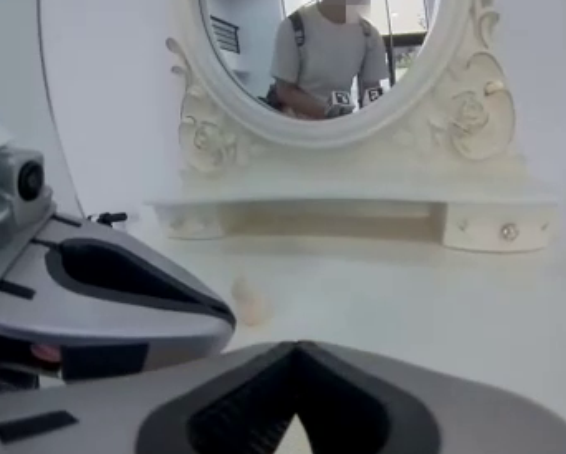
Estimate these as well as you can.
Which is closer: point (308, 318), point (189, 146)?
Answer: Point (308, 318).
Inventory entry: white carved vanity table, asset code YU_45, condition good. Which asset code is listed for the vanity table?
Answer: The vanity table's asset code is YU_45.
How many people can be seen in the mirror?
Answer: One person
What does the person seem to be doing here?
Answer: Using grippers at a vanity table
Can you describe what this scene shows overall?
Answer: A white vanity with carved, ornate trim stands against a pale wall, with a mirror above its tabletop. The mirror reflects a person in a light T-shirt with straps over the shoulders. Grey and black grippers fill the lower and left parts of the view, and a small pale object sits on the tabletop.
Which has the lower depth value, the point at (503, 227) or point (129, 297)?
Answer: Point (129, 297).
